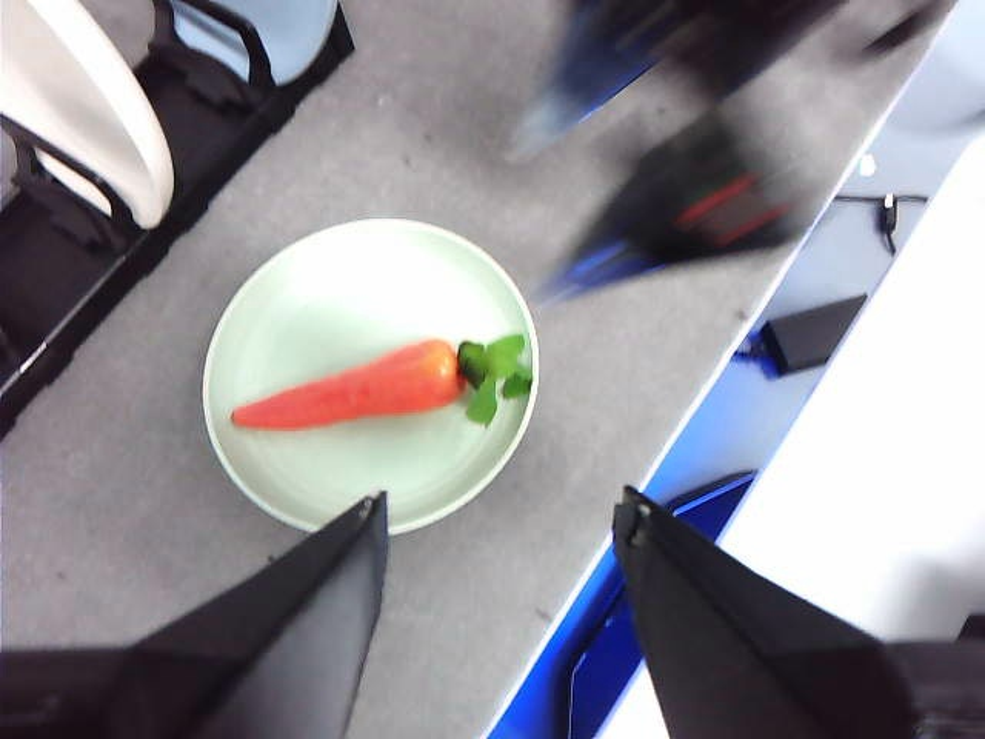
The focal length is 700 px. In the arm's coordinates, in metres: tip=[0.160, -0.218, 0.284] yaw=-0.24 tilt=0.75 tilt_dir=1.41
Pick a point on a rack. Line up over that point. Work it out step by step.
Rack: pixel (46, 308)
Going straight down, the gripper lands at: (543, 606)
Error right in the image ≈ -0.313 m
Error up in the image ≈ 0.187 m
Image right, in the arm's axes = (cos(yaw), sin(yaw)) = (cos(-0.24), sin(-0.24)) = (0.971, -0.238)
Image up, in the arm's axes = (-sin(yaw), cos(yaw)) = (0.238, 0.971)
Move = error right · image right + error up · image up = -0.313 · (0.971, -0.238) + 0.187 · (0.238, 0.971) = (-0.259, 0.256) m
Target = tip + move = (0.160, -0.218) + (-0.259, 0.256) = (-0.099, 0.038) m
Distance to move = √((-0.259)² + 0.256²) = 0.364 m
Lined up before the move (within 0.02 m)? 0.364 ≥ 0.02, so no
